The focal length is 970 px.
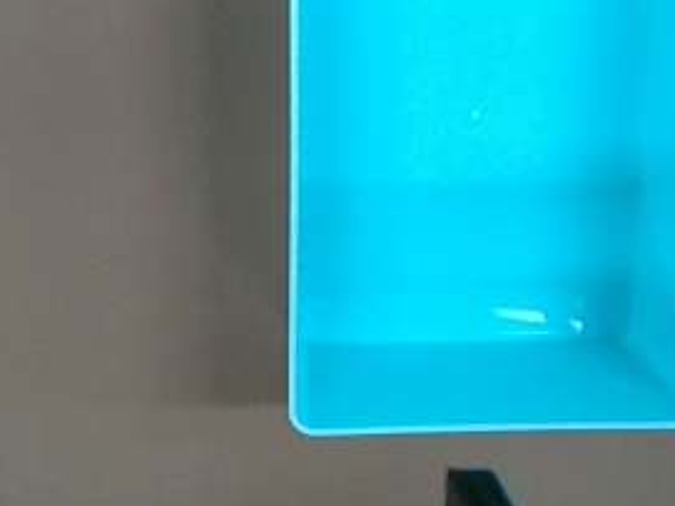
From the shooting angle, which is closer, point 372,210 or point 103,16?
point 103,16

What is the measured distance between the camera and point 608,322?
65.7 cm

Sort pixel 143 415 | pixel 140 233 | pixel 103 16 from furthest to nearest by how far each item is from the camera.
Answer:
pixel 143 415 → pixel 140 233 → pixel 103 16

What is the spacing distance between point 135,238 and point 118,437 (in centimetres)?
13.8

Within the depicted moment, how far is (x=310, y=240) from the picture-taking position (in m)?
0.61

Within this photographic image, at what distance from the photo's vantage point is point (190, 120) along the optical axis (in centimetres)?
58.0

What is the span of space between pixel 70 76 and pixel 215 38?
90 millimetres

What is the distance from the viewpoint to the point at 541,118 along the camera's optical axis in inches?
23.95

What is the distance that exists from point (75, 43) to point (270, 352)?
0.23 metres

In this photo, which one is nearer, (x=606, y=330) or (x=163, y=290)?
(x=163, y=290)

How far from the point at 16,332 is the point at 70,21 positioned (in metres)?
0.20

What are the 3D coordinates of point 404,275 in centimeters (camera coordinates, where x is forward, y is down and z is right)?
(63.2, 1.3, 4.2)

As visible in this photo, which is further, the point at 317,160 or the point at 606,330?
the point at 606,330

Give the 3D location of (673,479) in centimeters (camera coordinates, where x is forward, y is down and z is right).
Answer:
(69.6, 15.0, 22.4)

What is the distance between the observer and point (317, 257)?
62.0 centimetres

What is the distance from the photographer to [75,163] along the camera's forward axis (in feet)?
1.90

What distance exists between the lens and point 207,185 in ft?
1.95

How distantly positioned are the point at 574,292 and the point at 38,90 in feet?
1.19

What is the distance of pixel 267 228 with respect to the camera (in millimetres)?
607

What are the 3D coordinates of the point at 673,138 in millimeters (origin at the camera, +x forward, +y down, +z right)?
(596, -70, 200)

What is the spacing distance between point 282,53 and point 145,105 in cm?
8.9

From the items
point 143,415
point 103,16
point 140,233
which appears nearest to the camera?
point 103,16

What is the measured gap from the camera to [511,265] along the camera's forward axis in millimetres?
637
